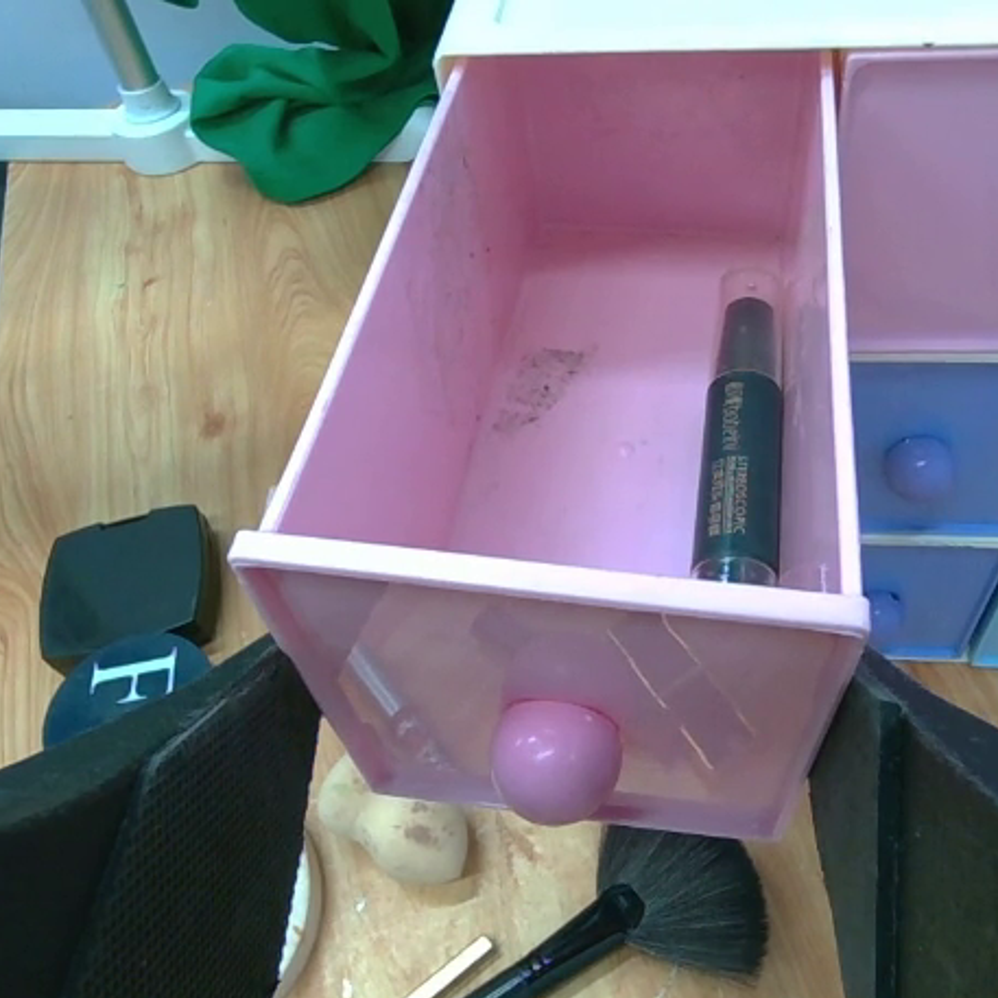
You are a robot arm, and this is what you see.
If the hand keeps moving straight where it points, how far until the fingertips are level with the black-gold lipstick at (741, 464) (cm)? Still 4cm.
How far away along the pointing direction is the black brush at (675, 907) from the gripper fingertips (cm)? About 2cm along the axis.
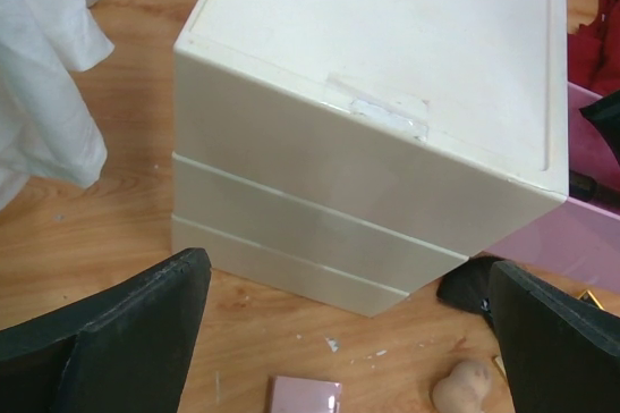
If the hand keeps moving straight where it points, how far until the fingertips are level with the black brush at (463, 288) (cm)? Still 15cm.
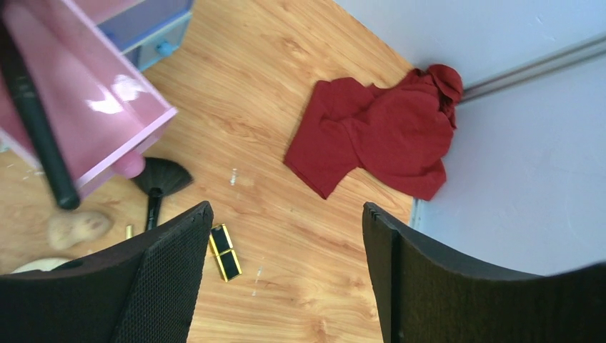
If the hand keeps moving straight where it points, how far until the fingertips are level with the pink drawer at (110, 113) (cm)? Still 10cm.
